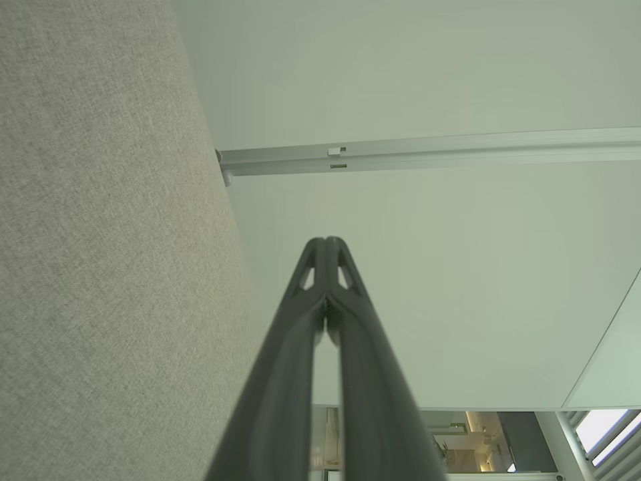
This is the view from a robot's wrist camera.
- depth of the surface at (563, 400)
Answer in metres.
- around 1.056 m
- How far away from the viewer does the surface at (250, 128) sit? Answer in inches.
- around 25.0 in
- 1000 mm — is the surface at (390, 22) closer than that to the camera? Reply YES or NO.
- YES
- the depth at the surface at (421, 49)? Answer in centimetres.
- around 53.6 cm
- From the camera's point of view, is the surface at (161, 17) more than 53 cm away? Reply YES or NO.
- NO
